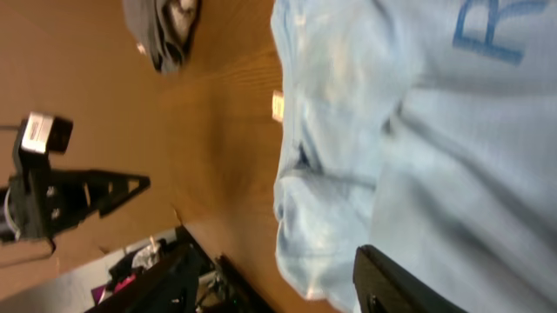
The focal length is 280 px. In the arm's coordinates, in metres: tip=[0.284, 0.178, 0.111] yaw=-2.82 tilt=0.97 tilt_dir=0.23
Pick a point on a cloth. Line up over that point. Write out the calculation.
Cloth: pixel (416, 175)
Where the gripper would land: (427, 188)
Offset right in the picture ≈ -0.008 m
Offset up in the picture ≈ 0.004 m
Picture right, in the arm's axes = (cos(yaw), sin(yaw)) = (cos(-2.82), sin(-2.82)) = (-0.949, -0.316)
Picture up, in the arm's axes = (-sin(yaw), cos(yaw)) = (0.316, -0.949)
Move = offset right * picture right + offset up * picture up = -0.008 * (-0.949, -0.316) + 0.004 * (0.316, -0.949) = (0.009, -0.001) m
Target = tip + move = (0.284, 0.178) + (0.009, -0.001) = (0.293, 0.177) m
Length of the move = sqrt(0.009^2 + (-0.001)^2) = 0.009 m
Lined up before moving (within 0.02 m)? 0.009 < 0.02, so yes
